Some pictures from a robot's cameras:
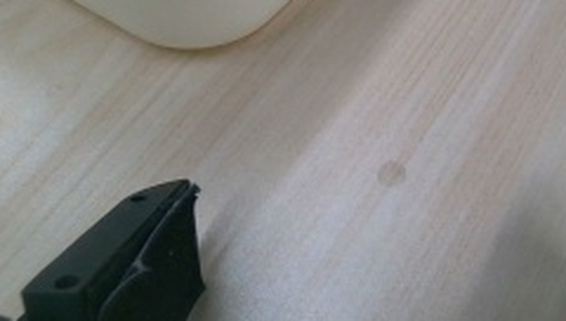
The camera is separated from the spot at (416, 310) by 10 cm.
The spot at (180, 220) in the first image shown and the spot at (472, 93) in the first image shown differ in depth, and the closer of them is the spot at (180, 220) in the first image shown.
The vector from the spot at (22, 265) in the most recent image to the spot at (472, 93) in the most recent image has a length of 11 cm.
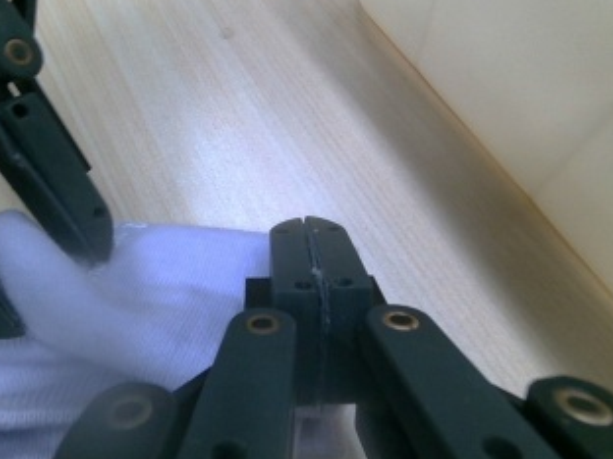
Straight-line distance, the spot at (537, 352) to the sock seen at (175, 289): 9 cm.
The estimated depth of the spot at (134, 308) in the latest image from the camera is 8 cm.
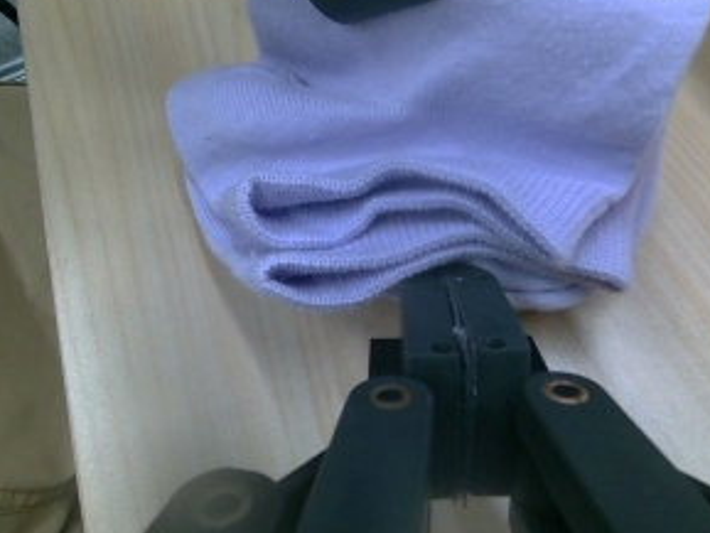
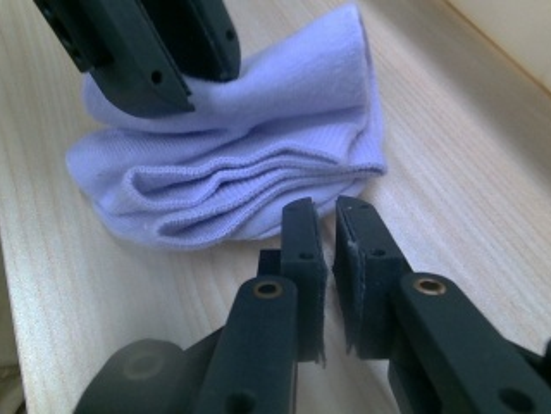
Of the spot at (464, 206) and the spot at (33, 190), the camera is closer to the spot at (464, 206).
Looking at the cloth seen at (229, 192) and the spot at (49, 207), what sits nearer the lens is the cloth seen at (229, 192).
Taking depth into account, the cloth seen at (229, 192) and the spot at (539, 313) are 9 cm apart.
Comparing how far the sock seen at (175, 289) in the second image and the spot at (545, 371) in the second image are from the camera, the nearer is the sock seen at (175, 289) in the second image.
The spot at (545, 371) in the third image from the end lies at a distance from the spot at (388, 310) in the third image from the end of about 7 cm.
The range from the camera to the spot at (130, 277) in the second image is 9 cm.
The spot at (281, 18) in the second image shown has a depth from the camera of 16 cm.
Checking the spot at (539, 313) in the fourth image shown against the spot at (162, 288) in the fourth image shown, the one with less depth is the spot at (539, 313) in the fourth image shown.
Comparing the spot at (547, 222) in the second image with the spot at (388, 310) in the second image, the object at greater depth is the spot at (547, 222) in the second image.
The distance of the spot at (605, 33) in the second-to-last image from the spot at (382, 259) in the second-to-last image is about 5 cm.
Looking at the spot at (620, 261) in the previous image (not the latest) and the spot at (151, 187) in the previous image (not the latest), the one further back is the spot at (151, 187) in the previous image (not the latest).
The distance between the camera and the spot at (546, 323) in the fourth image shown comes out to 10 cm.
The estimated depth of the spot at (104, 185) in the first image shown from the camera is 12 cm.
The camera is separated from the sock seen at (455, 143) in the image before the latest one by 9 cm.
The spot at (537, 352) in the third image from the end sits 11 cm from the camera.
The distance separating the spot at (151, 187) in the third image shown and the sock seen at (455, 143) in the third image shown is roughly 9 cm.
